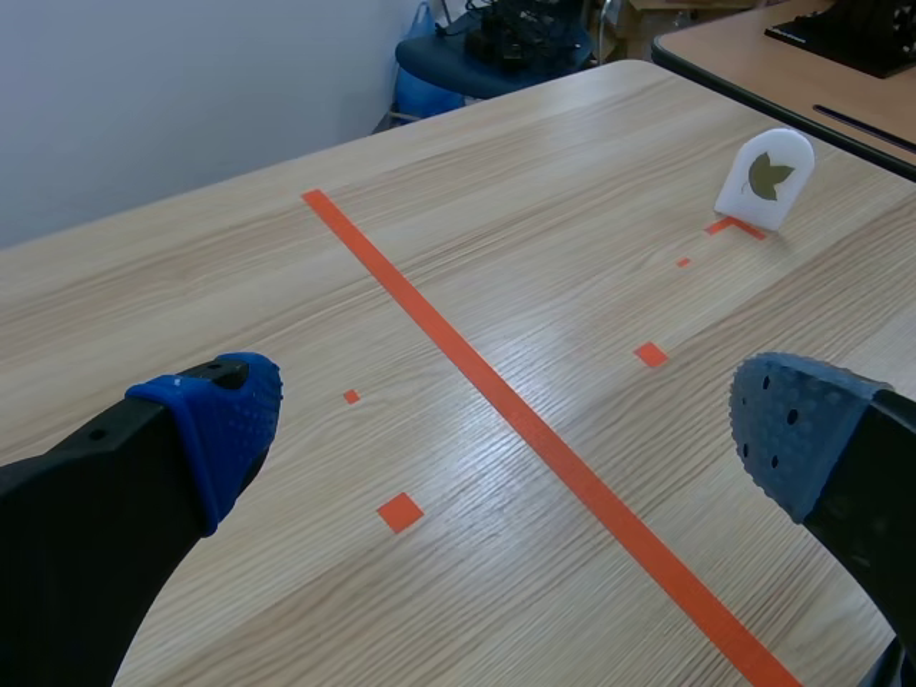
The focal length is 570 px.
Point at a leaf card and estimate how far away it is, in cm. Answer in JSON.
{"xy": [767, 178], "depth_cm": 49.9}
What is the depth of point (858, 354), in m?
0.424
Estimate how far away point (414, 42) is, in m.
1.585
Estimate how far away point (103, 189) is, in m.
0.878
